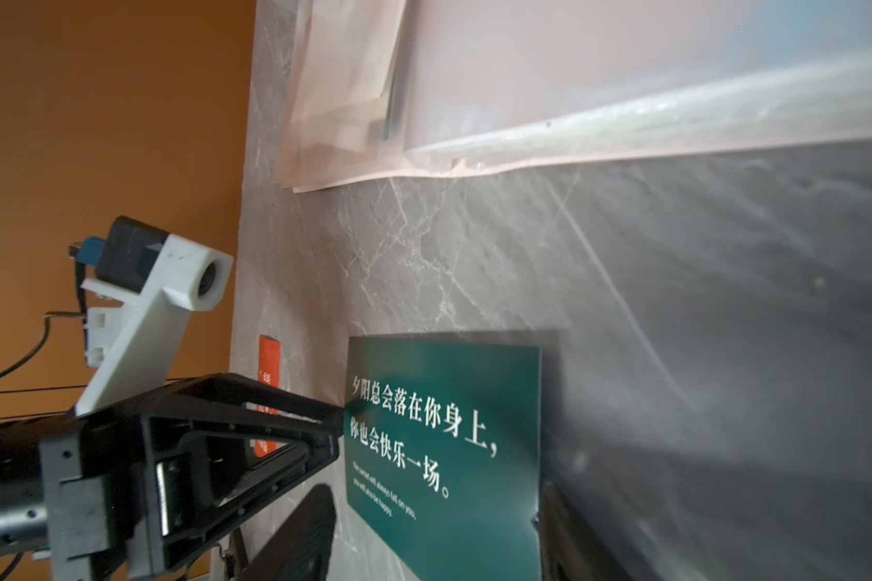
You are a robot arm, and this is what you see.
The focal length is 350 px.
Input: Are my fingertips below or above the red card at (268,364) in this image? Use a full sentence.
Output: The fingertips appear below the red card at (268,364) in the image.
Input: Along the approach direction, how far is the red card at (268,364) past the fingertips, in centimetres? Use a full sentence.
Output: The approach depth from the fingertips to the red card at (268,364) is about 23.9 centimetres.
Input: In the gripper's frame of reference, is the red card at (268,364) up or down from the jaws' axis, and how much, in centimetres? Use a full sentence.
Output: The up/down offset of the red card at (268,364) from the tool axis, in gripper coordinates, is 13.0 centimetres down.
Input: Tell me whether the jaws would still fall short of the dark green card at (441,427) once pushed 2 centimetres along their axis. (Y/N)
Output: Y
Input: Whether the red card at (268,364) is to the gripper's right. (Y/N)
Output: N
